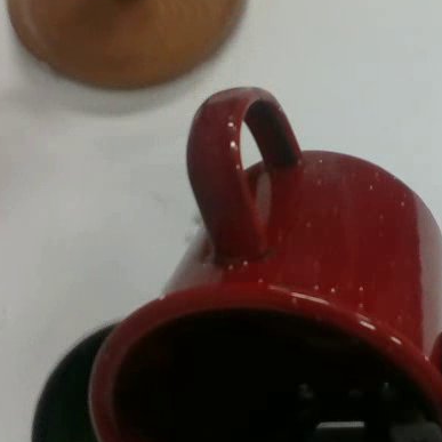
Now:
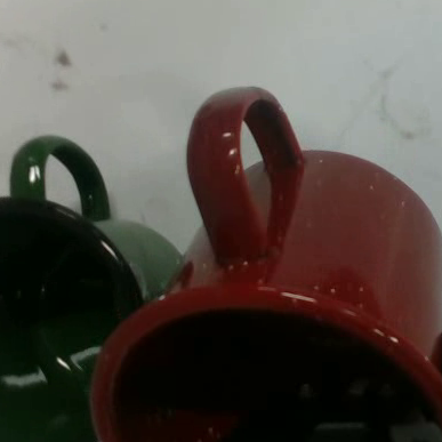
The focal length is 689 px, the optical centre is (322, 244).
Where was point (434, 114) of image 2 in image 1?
out of view
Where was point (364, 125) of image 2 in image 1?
hidden
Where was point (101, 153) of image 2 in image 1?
hidden
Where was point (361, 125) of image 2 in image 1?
hidden
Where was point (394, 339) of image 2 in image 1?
moved
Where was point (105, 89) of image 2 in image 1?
hidden
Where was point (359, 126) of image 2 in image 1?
hidden
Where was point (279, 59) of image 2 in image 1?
hidden
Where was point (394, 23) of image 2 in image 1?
out of view
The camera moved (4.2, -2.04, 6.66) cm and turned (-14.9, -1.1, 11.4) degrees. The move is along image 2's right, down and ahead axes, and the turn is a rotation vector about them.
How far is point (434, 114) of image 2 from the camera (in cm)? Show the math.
Match in image 1: out of view, so can't triangulate
Depth: about 29.3 cm
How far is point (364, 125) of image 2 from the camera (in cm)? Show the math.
Match in image 1: hidden, so can't triangulate
Depth: about 29.7 cm
